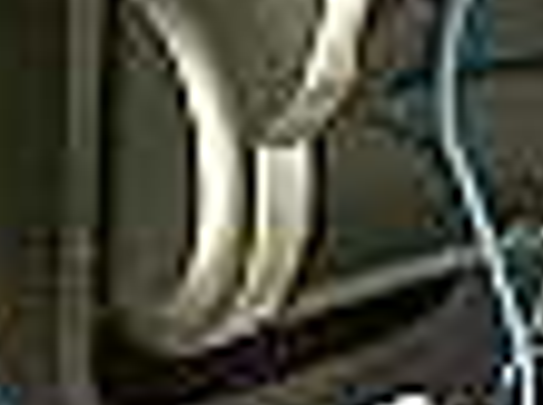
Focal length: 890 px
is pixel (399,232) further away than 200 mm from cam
Yes
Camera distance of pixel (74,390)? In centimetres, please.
~28.1 cm
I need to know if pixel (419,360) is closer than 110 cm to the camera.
Yes
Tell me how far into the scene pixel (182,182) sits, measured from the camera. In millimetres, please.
~235 mm
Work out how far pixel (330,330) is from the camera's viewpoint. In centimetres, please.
~38.1 cm
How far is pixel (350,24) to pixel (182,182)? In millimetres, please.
~61 mm
